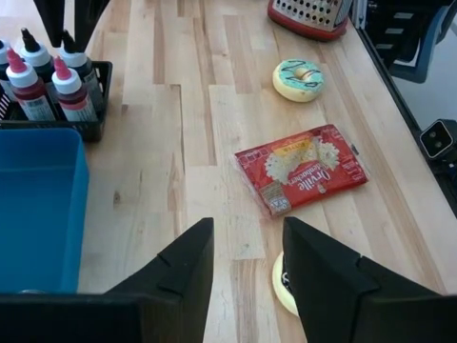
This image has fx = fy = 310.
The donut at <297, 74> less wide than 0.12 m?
yes
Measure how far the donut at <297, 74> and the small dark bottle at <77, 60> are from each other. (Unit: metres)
0.321 m
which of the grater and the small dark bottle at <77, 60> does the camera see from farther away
the grater
